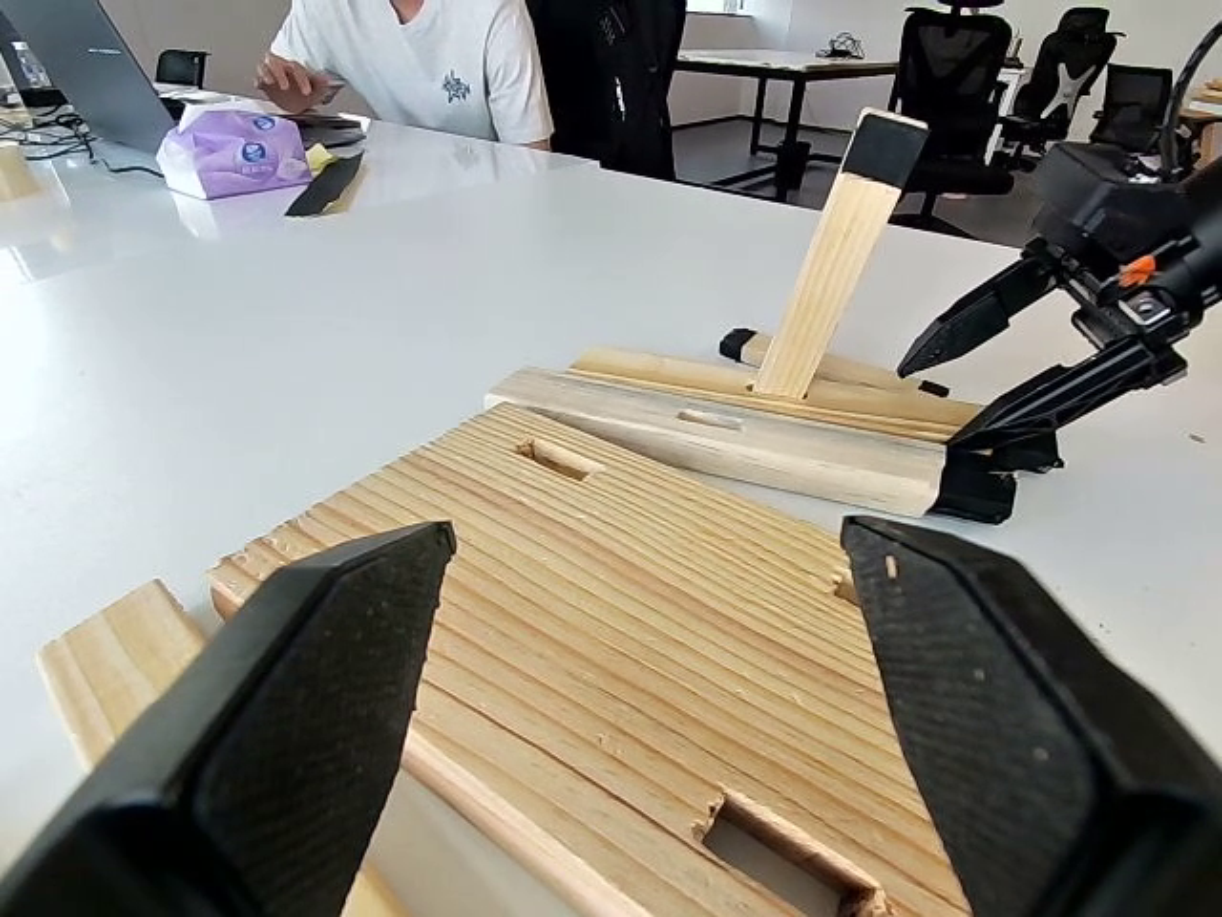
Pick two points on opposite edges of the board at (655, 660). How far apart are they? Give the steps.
Real size ≈ 14.1 cm
Edges: (504, 846), (776, 514)
Size in pixels = sqrt((776 - 504)^2 + (846 - 514)^2) = 429 px
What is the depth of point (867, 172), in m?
0.246
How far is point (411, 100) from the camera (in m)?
0.986
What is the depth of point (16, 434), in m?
0.281
